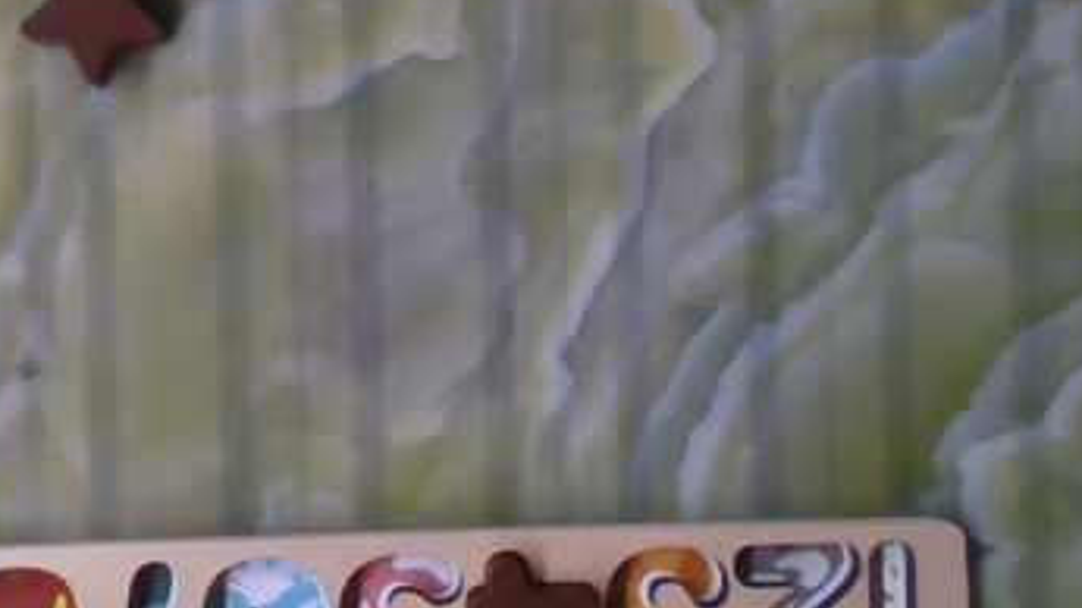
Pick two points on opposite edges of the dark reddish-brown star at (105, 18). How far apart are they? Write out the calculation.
Real size ≈ 3.5 cm
Opposite edges: (29, 18), (148, 18)
Size in the image = 148 - 29 = 119 px
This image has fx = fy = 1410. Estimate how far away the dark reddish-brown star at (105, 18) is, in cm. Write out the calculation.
Depth = focal length × real size / size in the image = 1410 × 3.5 / 119 = 41.5 cm
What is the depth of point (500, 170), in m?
0.424
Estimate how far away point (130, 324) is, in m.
0.423
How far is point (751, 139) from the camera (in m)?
0.425
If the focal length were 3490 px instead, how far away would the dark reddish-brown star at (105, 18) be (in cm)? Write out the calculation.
Depth = focal length × real size / size in the image = 3490 × 3.5 / 119 = 102.6 cm
